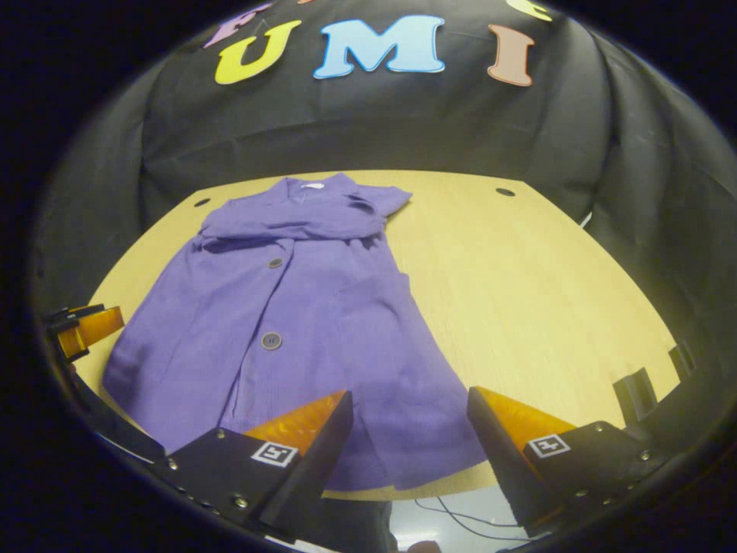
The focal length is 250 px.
When point <364, 301> and point <391, 144> are compared by camera distance, the farther is point <391, 144>.
From the viewpoint of this photo, point <255, 157> is 638 mm away.
The depth of point <280, 342> is 223 mm.
The Euclidean distance from point <280, 342> to point <391, 144> measures 646 mm.
How much farther point <499, 157> is than point <496, 399> from the camera: 487 mm.
Measured point to point, point <255, 157> and point <472, 455> are 891 mm apart.
The depth at point <472, 455> is 124 mm.
